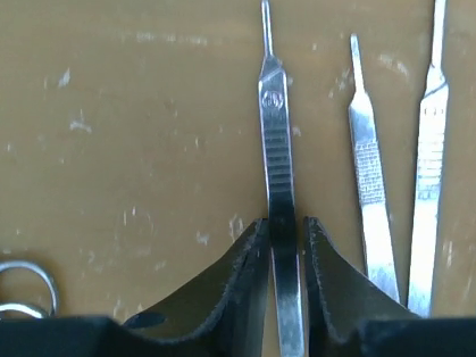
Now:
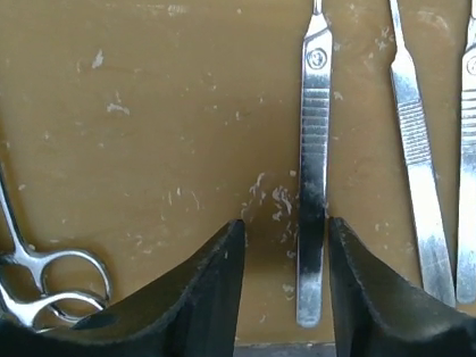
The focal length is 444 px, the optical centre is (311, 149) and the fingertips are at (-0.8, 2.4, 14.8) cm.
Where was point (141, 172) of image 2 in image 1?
[98, 190]
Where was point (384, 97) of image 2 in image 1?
[342, 136]
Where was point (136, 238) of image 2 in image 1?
[89, 255]
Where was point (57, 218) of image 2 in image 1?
[11, 229]
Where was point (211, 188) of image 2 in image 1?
[166, 211]
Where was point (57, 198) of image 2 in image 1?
[13, 209]
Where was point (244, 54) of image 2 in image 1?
[207, 84]
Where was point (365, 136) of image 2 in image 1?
[322, 173]
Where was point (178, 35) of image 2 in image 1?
[144, 62]
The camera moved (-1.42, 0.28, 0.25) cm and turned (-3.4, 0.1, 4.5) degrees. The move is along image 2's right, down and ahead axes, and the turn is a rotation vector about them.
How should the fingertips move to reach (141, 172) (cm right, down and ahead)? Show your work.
In image 1: (98, 190)
Lens distortion: small
With the camera's turn undone = (98, 190) rotated by (3.4, -0.1, -4.5) degrees = (101, 180)
Parallax in x = 101 − 141 = -40 px
Pixels from centre = 101 − 311 = -210 px
Depth = (focal length × move right − pixels from centre × move ahead) ÷ parallax = (444 × (-1.42) − (-210) × 0.25) ÷ (-40) = (-630.48 − (-52.5)) ÷ (-40) = -577.98 ÷ (-40) = 14.4 cm
Right of the camera = (x − centre x) × depth ÷ focal length = (141 − 311) × 14.4 ÷ 444 = -5.5 cm
Down from the camera = (y − centre y) × depth ÷ focal length = (172 − 149) × 14.4 ÷ 444 = 0.7 cm
From the fingertips = (right, down, depth) − fingertips = (-5.5, 0.7, 14.4) − (-0.8, 2.4, 14.8) = (-4.7, -1.7, -0.4) cm
Is that point where the fingertips would close? maybe
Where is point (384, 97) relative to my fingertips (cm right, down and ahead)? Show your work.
In image 1: (342, 136)
Lens distortion: small
With the camera's turn undone = (342, 136) rotated by (3.4, -0.1, -4.5) degrees = (339, 107)
Parallax in x = 339 − 384 = -45 px
Pixels from centre = 339 − 311 = 28 px
Depth = (focal length × move right − pixels from centre × move ahead) ÷ parallax = (444 × (-1.42) − 28 × 0.25) ÷ (-45) = (-630.48 − 7) ÷ (-45) = -637.48 ÷ (-45) = 14.2 cm
Right of the camera = (x − centre x) × depth ÷ focal length = (384 − 311) × 14.2 ÷ 444 = 2.3 cm
Down from the camera = (y − centre y) × depth ÷ focal length = (97 − 149) × 14.2 ÷ 444 = -1.7 cm
From the fingertips = (right, down, depth) − fingertips = (2.3, -1.7, 14.2) − (-0.8, 2.4, 14.8) = (3.1, -4.1, -0.6) cm
Is that point where the fingertips would close? no
